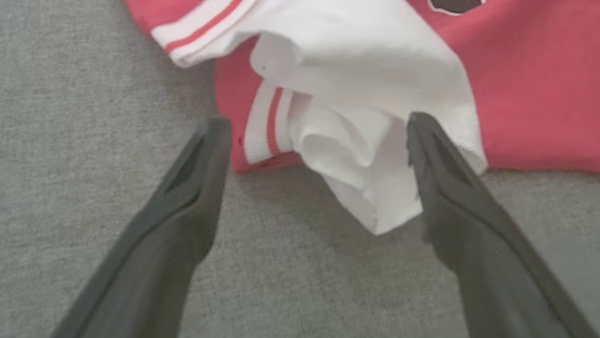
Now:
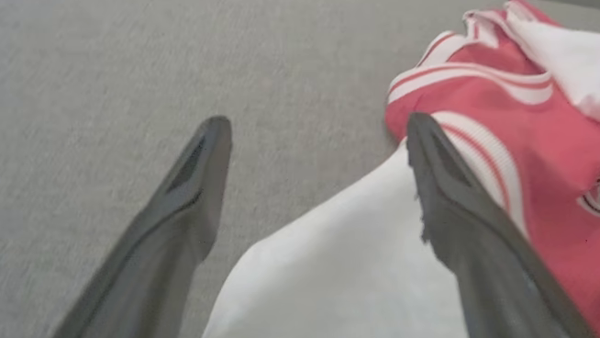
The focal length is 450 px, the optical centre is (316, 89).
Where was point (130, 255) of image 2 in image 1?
on the gripper
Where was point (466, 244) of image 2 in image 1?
on the gripper
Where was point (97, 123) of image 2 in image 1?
out of view
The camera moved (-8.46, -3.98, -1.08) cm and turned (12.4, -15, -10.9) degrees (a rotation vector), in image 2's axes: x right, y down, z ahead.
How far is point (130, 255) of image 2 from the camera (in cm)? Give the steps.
In image 1: it moves with the camera, so can't triangulate
Depth ≈ 7.0 cm
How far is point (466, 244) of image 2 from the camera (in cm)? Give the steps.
In image 1: it moves with the camera, so can't triangulate
Depth ≈ 7.4 cm
